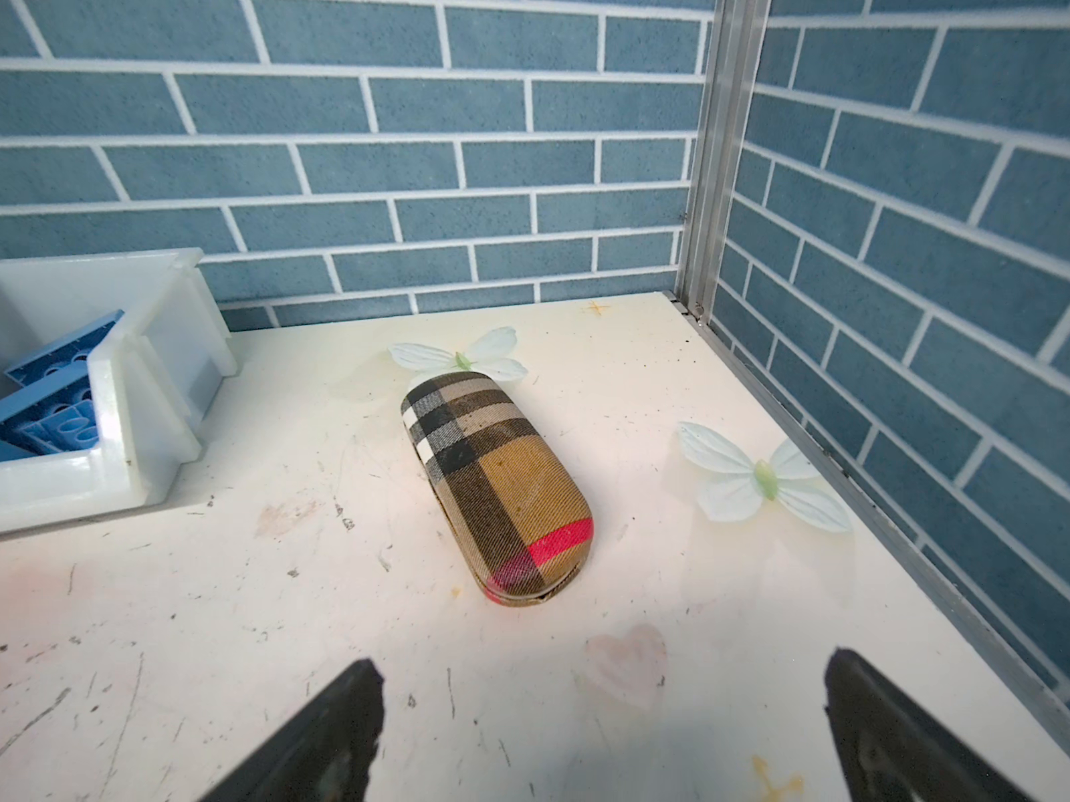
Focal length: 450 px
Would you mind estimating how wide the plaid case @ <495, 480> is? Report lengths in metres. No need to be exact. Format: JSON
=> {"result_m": 0.06}
